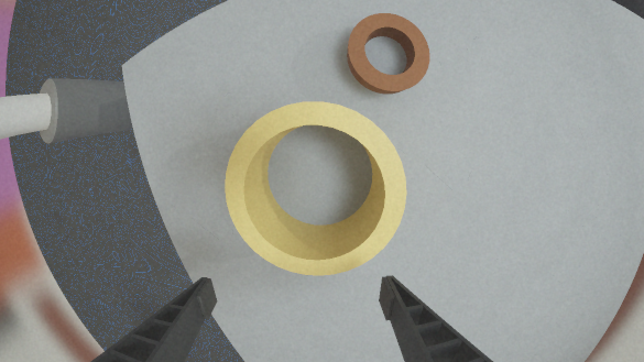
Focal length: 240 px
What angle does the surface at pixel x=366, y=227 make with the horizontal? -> roughly 90°
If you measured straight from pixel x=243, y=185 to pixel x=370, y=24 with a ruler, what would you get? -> roughly 12.3 cm
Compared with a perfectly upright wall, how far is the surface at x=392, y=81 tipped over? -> roughly 90°
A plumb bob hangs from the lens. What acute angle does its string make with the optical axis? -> roughly 15°
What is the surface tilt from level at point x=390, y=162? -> roughly 0°
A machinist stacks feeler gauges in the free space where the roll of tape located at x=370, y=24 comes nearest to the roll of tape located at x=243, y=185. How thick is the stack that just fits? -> roughly 2.1 cm
